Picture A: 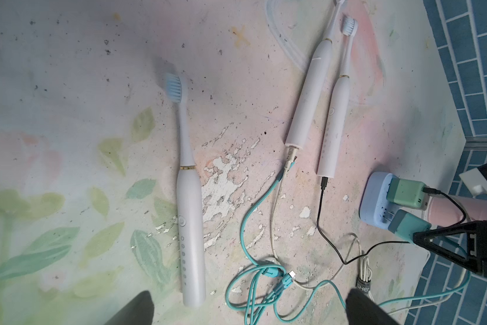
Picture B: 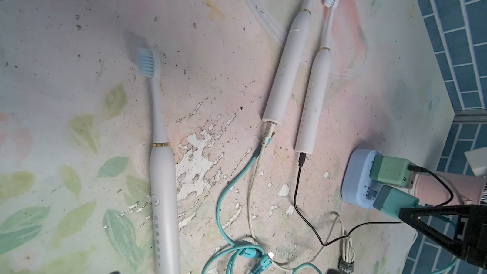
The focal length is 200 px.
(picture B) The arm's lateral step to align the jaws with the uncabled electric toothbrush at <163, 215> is 56 mm to the left.
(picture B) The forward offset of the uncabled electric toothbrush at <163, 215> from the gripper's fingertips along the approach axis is 87 mm.
